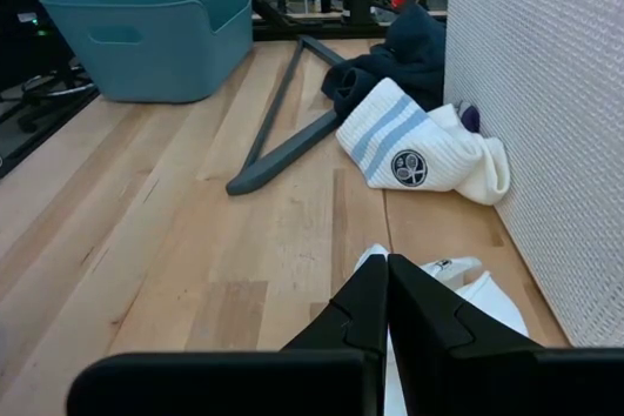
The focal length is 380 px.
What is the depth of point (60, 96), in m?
2.537
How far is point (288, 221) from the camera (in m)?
0.320
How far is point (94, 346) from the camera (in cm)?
23.4
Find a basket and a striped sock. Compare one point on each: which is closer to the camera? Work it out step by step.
Basket: at (595, 165), depth: about 18.4 cm
Striped sock: at (421, 149), depth: about 31.9 cm
Compare the depths: 18.4 < 31.9
Closer: basket
